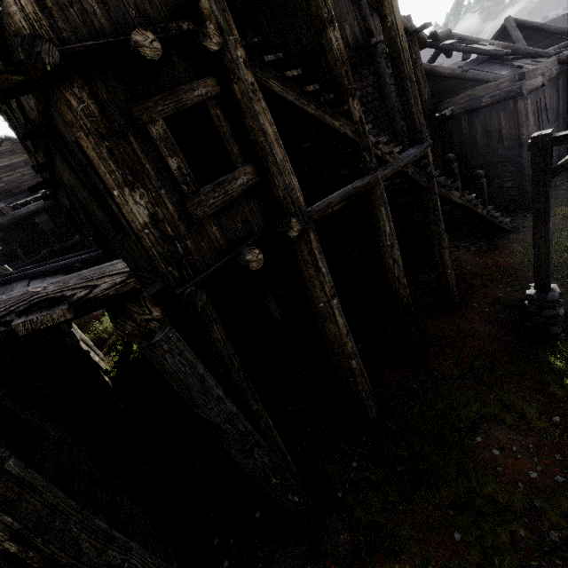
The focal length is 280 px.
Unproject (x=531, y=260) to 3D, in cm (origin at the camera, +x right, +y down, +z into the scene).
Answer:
(841, -80, 966)

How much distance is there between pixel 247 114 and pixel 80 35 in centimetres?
204

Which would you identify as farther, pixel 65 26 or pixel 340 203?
pixel 340 203

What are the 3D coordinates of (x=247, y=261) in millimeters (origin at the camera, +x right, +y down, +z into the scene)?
(-526, -323, 4055)

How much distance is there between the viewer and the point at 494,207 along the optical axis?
44.6 feet

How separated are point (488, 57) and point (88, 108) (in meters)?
17.4

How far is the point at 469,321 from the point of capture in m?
8.46

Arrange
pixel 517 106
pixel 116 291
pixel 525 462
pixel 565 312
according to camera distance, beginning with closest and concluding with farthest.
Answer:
pixel 116 291, pixel 525 462, pixel 565 312, pixel 517 106

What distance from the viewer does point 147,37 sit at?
3184mm

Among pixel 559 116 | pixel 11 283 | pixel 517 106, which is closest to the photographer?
pixel 11 283

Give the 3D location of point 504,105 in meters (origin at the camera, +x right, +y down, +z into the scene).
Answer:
(9.12, -7.40, 11.75)

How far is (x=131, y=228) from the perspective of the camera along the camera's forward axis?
380 centimetres

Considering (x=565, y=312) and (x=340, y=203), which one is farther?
(x=565, y=312)

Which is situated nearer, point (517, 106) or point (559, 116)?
point (517, 106)

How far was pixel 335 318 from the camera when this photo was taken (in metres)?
5.53

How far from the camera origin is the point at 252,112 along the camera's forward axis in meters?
4.22

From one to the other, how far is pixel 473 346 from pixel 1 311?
925 cm

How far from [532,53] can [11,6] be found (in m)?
19.9

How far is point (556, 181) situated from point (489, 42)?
7824 mm

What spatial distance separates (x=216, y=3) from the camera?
3.78m

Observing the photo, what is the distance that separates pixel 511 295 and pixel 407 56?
7.35m

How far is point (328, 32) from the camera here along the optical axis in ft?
16.5

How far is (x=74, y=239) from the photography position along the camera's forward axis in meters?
15.7
